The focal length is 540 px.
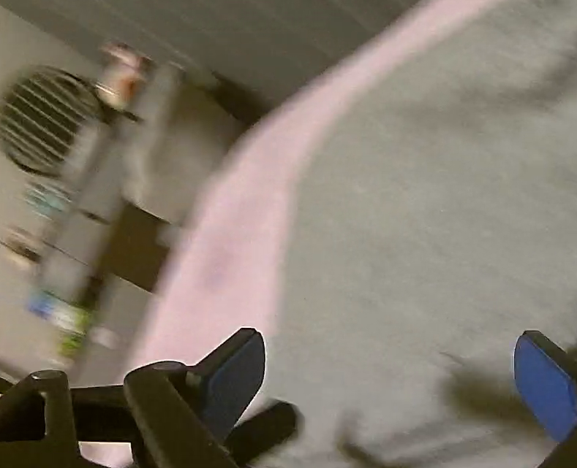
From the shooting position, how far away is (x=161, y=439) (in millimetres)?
77

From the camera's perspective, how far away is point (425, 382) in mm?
229

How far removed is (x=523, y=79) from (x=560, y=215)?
0.081 meters

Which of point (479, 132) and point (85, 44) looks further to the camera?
point (85, 44)

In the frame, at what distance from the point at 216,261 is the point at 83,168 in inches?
55.04

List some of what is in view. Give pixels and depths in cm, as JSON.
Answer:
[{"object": "cluttered shelf", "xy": [88, 228], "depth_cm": 191.7}, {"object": "round grille", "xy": [44, 130], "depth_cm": 222.7}, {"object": "pink blanket", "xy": [249, 228], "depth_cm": 70.0}]

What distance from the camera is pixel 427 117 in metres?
0.313

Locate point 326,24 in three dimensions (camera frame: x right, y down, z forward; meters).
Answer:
(0.103, -0.651, 1.613)

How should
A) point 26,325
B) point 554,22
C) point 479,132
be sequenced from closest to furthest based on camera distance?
1. point 554,22
2. point 479,132
3. point 26,325

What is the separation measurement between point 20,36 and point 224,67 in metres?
1.097

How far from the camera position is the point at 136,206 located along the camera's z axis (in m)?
1.988

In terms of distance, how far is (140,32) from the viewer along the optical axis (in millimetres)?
1980

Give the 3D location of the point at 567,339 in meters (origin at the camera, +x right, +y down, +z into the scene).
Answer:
(0.098, 0.039, 0.175)

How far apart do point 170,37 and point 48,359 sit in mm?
1343

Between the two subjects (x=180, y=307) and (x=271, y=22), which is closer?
(x=180, y=307)

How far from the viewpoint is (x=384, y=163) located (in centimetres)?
33.9

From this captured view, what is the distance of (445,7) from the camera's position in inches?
21.84

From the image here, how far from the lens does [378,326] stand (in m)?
0.290
